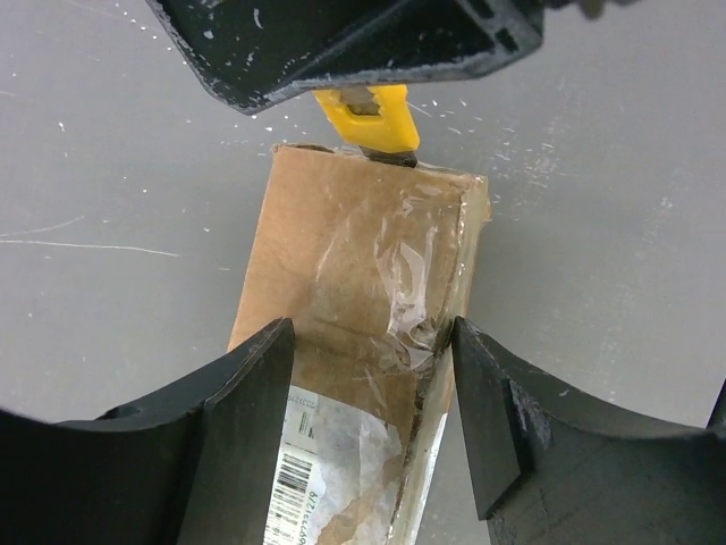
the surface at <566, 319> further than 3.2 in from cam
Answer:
yes
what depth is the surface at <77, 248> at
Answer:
about 0.26 m
